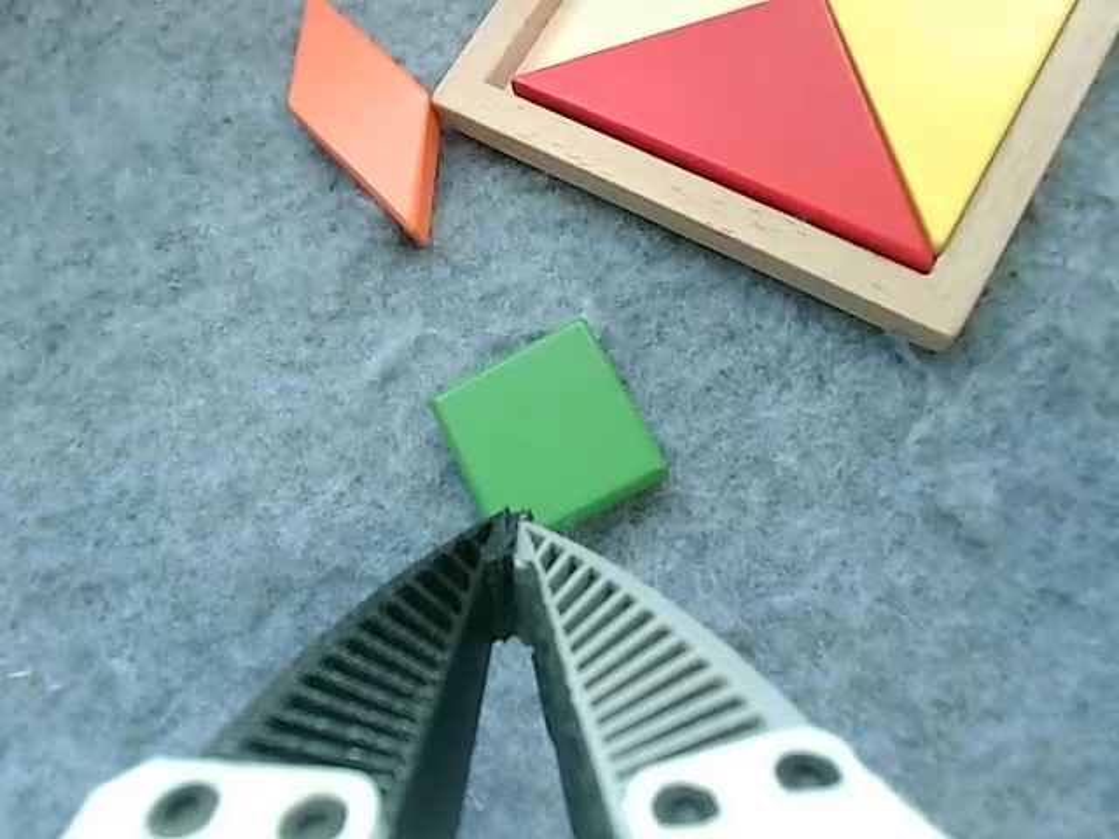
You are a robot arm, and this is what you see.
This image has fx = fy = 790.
Is the green square's width bigger than 0.8 inches?
A. Yes B. No

A

